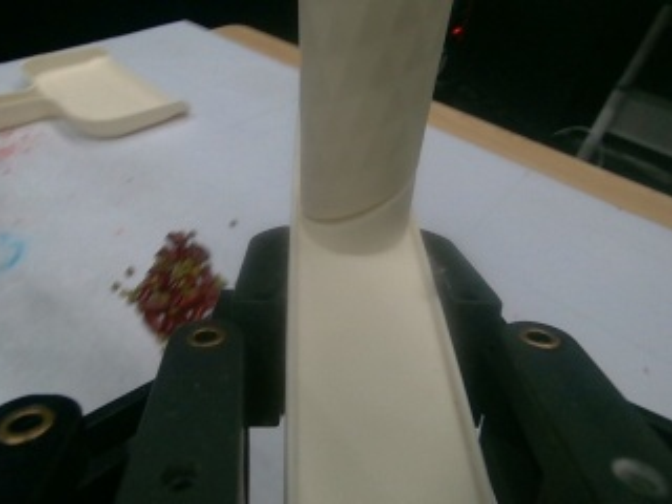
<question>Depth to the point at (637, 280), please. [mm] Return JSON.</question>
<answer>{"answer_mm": 337}</answer>
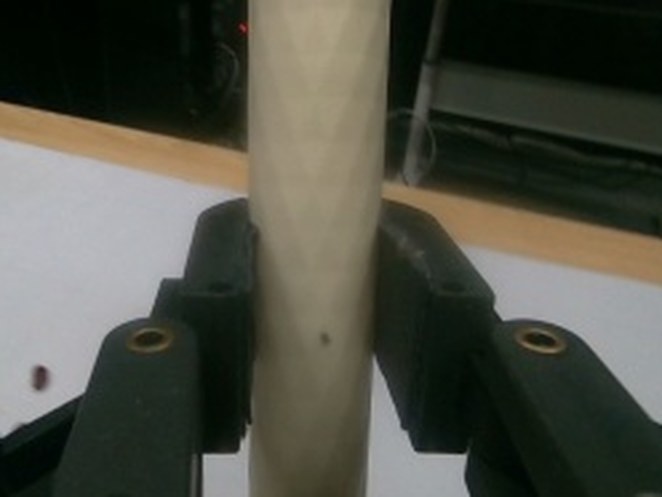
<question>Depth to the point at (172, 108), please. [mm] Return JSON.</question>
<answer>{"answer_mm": 1631}</answer>
